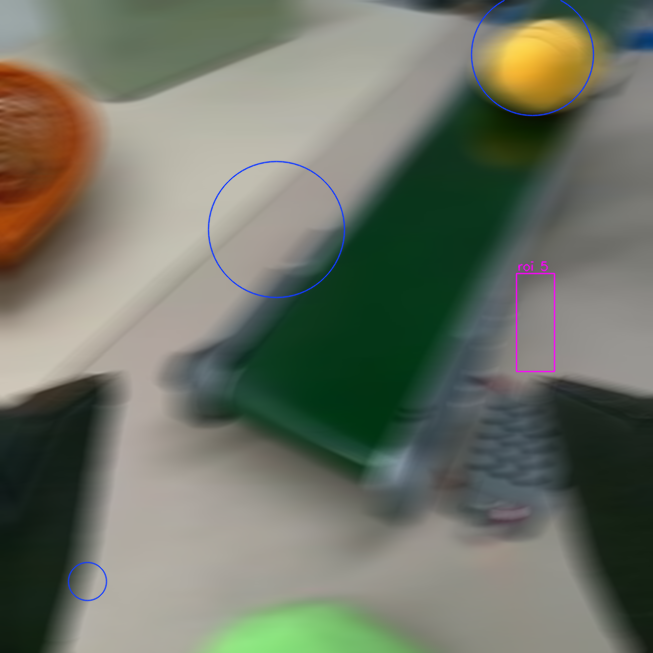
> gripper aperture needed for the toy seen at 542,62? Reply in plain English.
Side to side, the width of the toy seen at 542,62 is about 69 millimeters.
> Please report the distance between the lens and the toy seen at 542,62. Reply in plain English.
In this image, the depth of the toy seen at 542,62 is roughly 422 millimeters.
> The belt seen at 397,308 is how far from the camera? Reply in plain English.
Along the camera's viewing axis, the belt seen at 397,308 is 304 millimeters out.
